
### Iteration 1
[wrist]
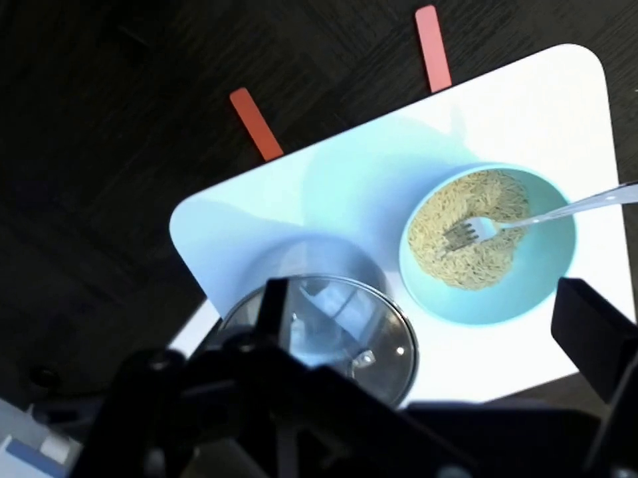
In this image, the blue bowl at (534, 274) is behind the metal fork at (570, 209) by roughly 3 in.
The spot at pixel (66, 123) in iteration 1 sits 41 in from the camera.

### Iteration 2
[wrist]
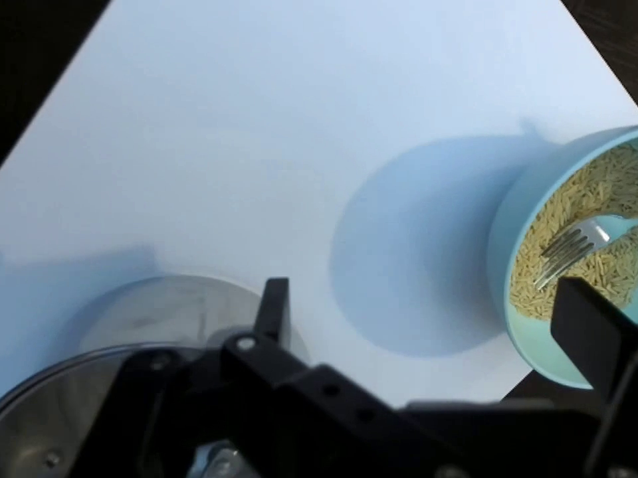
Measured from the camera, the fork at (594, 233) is 11 in away.
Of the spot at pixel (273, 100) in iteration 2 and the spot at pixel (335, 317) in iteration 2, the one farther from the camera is the spot at pixel (335, 317) in iteration 2.
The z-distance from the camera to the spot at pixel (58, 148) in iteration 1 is 42 in.
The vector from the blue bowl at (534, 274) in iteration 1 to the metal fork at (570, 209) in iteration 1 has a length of 4 in.
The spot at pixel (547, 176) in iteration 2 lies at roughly 10 in from the camera.
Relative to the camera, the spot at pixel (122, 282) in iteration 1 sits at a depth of 47 in.
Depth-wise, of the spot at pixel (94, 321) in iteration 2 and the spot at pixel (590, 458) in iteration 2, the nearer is the spot at pixel (590, 458) in iteration 2.
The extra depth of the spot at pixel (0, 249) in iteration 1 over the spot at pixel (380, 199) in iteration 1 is 27 in.
